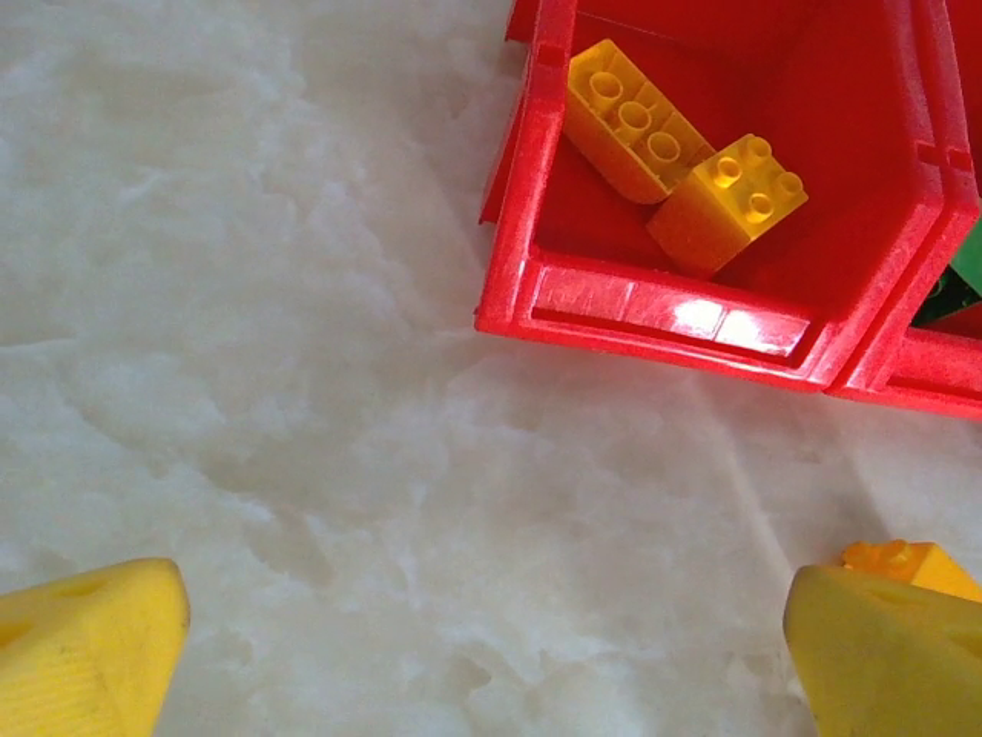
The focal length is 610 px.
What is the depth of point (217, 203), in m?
0.208
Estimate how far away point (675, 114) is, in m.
0.227
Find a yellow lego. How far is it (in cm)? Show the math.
Pixel: (738, 192)
Edges: (694, 167), (752, 240)
Span in the image = √((752 - 694)² + (240 - 167)²) = 93 px
Actual span ≈ 3.1 cm
Depth = focal length · actual span / span in the image = 610 · 3.1 / 93 = 20.3 cm
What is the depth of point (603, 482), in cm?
20.5
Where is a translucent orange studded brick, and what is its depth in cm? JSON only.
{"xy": [918, 564], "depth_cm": 18.5}
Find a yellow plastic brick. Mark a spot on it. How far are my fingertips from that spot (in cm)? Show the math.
Where the fingertips would meet: pixel (486, 593), depth ≈ 9.4 cm
Yellow plastic brick: pixel (625, 126), depth ≈ 22.1 cm
Forward = object depth - fingertip depth = 22.1 - 9.4 = 12.7 cm
Right of the fingertips ≈ 5.2 cm
Down from the fingertips ≈ -12.5 cm
Distance = √(forward² + right² + down²) = √(12.7² + 5.2² + (-12.5)²) = 18.6 cm
